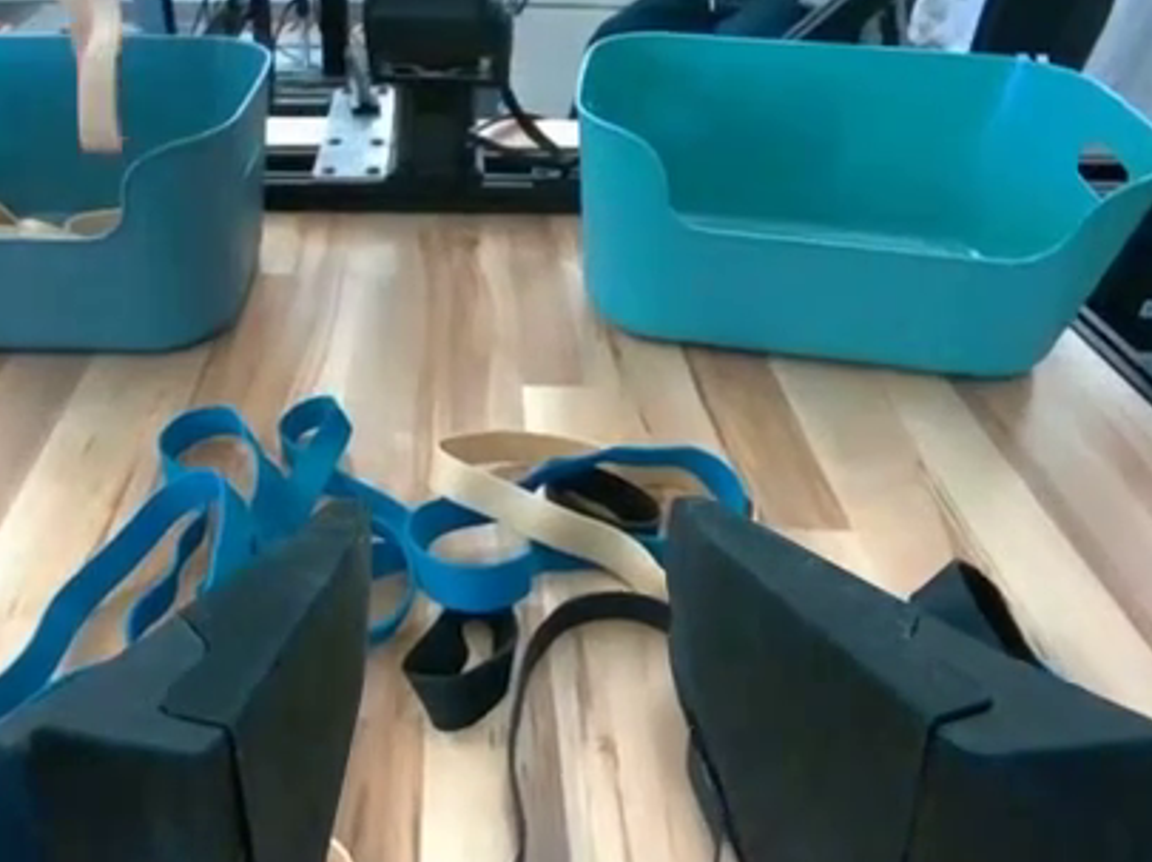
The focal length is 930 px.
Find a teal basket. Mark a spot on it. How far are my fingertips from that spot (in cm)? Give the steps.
Where the fingertips would meet: pixel (532, 545), depth ≈ 11.0 cm
Teal basket: pixel (843, 206), depth ≈ 60.7 cm
Forward = object depth - fingertip depth = 60.7 - 11.0 = 49.7 cm
Right of the fingertips ≈ 25.2 cm
Down from the fingertips ≈ -13.7 cm
Total distance = √(forward² + right² + down²) = √(49.7² + 25.2² + (-13.7)²) = 57.4 cm
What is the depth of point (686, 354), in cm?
49.4
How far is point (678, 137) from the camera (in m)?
0.603
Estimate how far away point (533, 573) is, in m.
0.354
